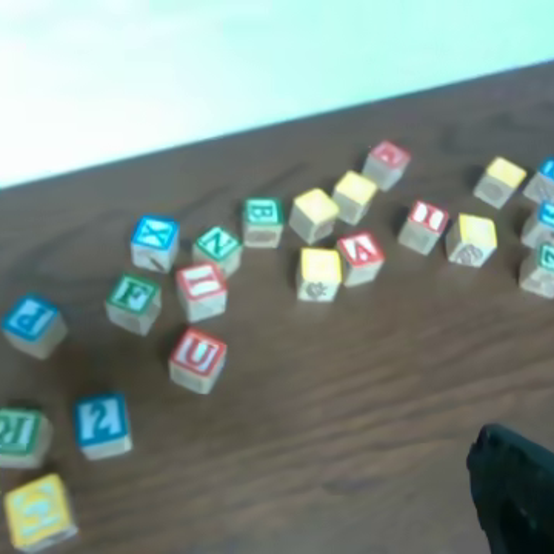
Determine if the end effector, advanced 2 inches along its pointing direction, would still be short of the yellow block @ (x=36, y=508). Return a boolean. true
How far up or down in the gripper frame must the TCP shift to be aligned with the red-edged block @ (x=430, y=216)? 2.8 inches down
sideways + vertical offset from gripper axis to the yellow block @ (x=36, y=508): 4.2 inches to the left, 6.6 inches down
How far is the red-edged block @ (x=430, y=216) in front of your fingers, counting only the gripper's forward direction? around 13.4 inches
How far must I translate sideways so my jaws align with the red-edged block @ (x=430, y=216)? 6.9 inches to the right
